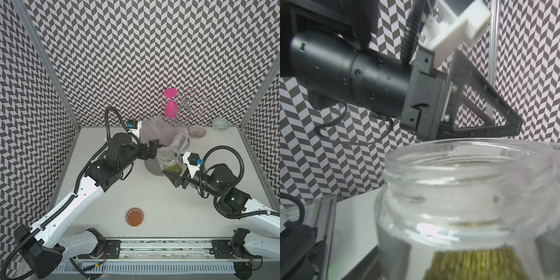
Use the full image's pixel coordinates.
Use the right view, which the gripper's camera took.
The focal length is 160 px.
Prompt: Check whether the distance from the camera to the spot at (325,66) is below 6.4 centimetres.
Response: no

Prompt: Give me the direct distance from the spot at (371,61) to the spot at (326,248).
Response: It comes to 48.5 centimetres.

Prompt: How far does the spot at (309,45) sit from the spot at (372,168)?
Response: Around 54.3 centimetres, point to point.

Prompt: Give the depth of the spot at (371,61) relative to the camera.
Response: Roughly 15.2 centimetres from the viewpoint.

